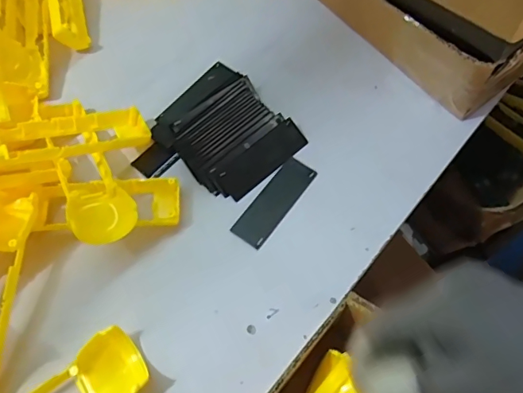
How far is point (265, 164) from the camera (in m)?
0.426
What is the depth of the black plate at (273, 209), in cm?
41.5
